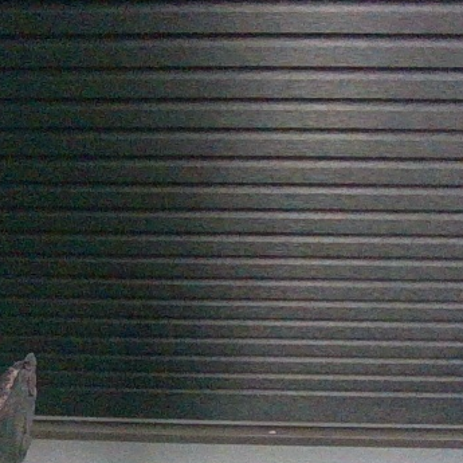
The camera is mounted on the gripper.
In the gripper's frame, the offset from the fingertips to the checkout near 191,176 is 2.2cm to the left, 9.0cm down and 31.9cm forward.
